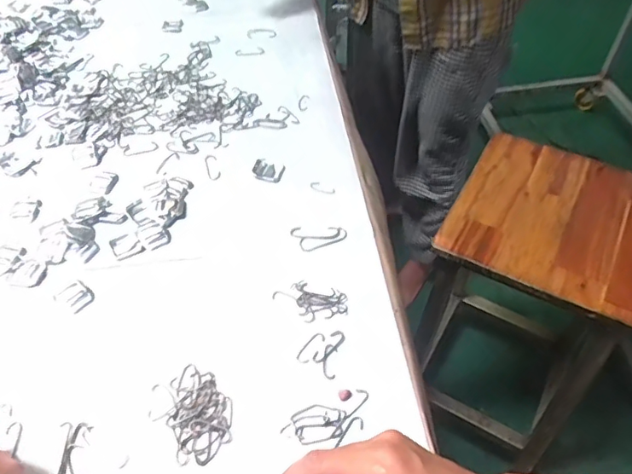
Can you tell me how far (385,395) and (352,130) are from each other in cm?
35.4

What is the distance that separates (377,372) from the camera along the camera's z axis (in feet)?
1.515

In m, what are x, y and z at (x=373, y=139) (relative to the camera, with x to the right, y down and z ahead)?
(0.136, -0.229, 1.239)

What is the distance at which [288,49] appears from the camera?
81.5cm

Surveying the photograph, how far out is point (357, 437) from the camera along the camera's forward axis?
0.428 metres

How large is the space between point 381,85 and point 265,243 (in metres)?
0.669

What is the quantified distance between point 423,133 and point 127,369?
0.791 meters

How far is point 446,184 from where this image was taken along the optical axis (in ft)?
3.826

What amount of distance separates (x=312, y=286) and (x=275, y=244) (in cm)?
6.9

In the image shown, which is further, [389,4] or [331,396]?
[389,4]

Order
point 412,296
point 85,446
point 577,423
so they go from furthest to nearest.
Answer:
point 412,296 > point 577,423 > point 85,446

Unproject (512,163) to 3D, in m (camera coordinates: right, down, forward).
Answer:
(0.323, -0.121, 0.869)

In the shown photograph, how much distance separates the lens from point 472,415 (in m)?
1.121

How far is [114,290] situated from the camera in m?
0.529

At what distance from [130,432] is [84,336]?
0.114 meters

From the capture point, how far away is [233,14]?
879 mm

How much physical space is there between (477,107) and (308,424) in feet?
2.439

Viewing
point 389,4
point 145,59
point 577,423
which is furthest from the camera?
point 577,423

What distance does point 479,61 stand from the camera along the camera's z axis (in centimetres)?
90.8

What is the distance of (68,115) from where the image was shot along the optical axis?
2.351 ft

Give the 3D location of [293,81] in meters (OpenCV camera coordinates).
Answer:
(-0.032, -0.223, 0.758)
